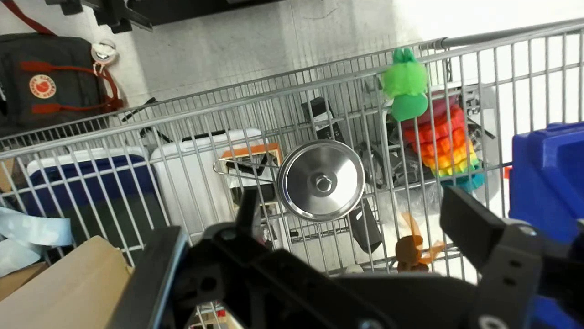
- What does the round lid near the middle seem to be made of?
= It seems to be made of shiny metal.
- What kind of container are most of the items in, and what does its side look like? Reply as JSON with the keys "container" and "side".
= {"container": "shopping cart", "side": "metal wire grid"}
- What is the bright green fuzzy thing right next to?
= A rainbow-coloured item
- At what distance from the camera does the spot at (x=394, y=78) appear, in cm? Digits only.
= 35.5
